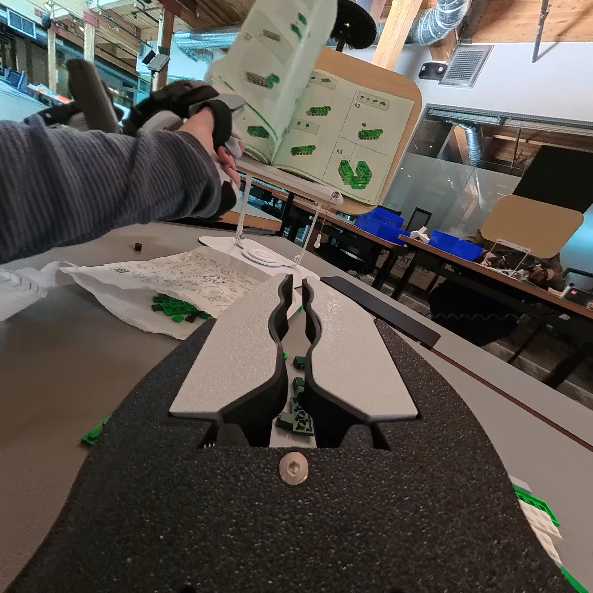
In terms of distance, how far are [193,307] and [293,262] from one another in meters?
0.350

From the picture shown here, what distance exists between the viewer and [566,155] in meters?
1.065

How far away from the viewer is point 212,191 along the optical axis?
22.8 cm

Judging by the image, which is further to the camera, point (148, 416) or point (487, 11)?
point (487, 11)

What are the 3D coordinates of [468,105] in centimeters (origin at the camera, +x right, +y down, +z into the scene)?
(211.1, -234.6, 306.1)

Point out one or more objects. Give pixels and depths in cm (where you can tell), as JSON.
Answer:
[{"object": "small dark green brick assembly", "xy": [296, 420], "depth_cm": 18.8}, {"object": "page", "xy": [276, 48], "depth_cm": 31.7}, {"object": "booklet", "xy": [340, 128], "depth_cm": 41.3}, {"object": "white stand", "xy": [256, 253], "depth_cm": 50.3}, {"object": "white printed paper bag", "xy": [179, 279], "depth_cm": 27.9}, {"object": "black strip", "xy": [378, 311]}]

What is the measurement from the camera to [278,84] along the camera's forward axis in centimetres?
33.3

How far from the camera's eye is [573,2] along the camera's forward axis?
2.417 meters

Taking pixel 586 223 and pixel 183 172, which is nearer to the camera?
pixel 183 172

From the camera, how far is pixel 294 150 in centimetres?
41.3

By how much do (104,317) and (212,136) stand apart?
210 millimetres

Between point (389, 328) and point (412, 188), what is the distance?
4.168 meters

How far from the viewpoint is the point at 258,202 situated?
364.2 cm

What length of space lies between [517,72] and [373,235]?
3023mm

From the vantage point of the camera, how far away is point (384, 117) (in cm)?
41.4

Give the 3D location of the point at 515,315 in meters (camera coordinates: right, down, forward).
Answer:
(1.154, 0.099, 1.314)

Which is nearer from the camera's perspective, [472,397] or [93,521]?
[93,521]

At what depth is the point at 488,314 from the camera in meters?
1.373
